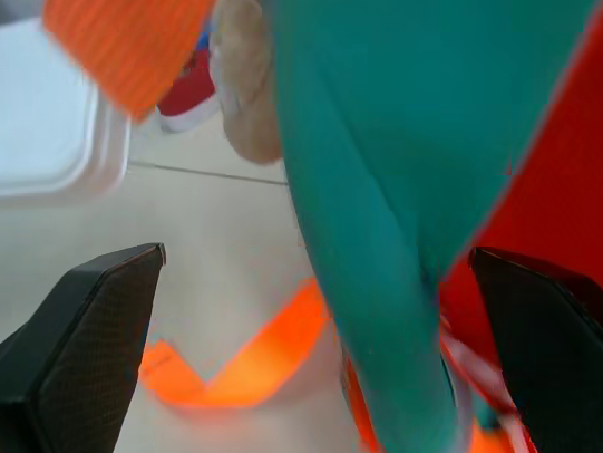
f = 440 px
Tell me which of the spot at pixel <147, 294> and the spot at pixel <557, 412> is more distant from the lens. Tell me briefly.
Farther: the spot at pixel <147, 294>
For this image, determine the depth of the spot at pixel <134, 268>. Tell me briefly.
Roughly 8.5 cm from the viewpoint.
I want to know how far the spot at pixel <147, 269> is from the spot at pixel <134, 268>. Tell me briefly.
About 0.8 cm, straight-line.
